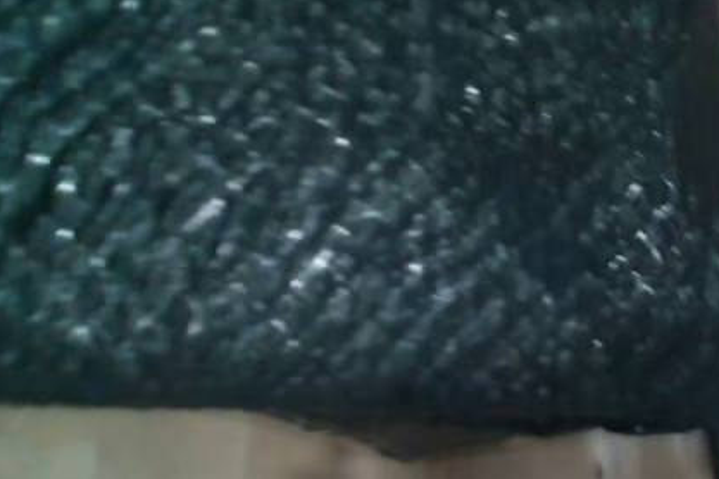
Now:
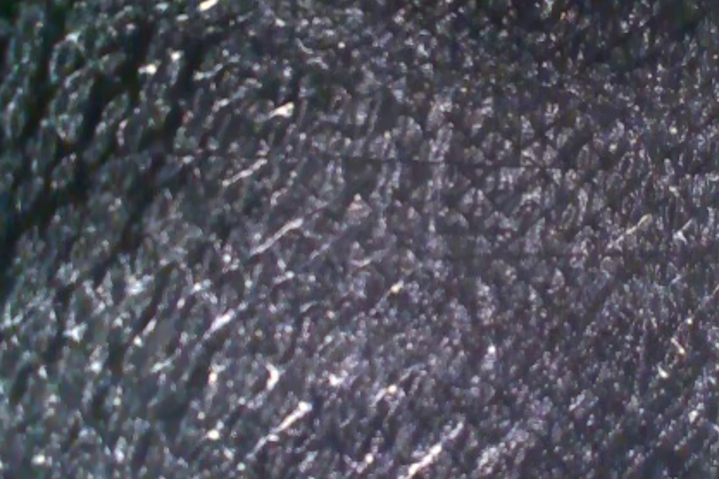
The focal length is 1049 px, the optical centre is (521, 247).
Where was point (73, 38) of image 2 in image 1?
out of view
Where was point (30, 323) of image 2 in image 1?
out of view
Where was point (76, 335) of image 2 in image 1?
out of view
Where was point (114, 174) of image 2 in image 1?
out of view
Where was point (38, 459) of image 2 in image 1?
out of view
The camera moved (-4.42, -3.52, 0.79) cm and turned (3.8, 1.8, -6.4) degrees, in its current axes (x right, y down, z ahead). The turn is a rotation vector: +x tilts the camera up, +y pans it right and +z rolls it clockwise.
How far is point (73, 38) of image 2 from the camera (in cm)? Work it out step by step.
In image 1: out of view, so can't triangulate
Estimated depth ≈ 24.4 cm
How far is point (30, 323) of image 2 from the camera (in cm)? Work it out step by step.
In image 1: out of view, so can't triangulate
Estimated depth ≈ 21.5 cm
